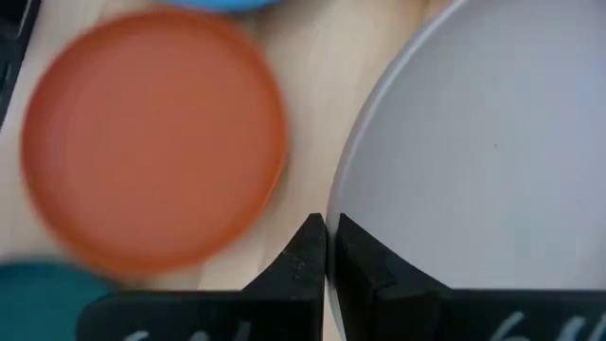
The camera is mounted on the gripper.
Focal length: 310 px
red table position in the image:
Red table not found
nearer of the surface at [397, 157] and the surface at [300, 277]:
The surface at [300, 277]
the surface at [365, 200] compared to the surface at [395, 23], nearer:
The surface at [365, 200]
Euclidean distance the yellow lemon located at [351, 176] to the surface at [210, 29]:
Not in view
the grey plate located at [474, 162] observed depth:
125 mm
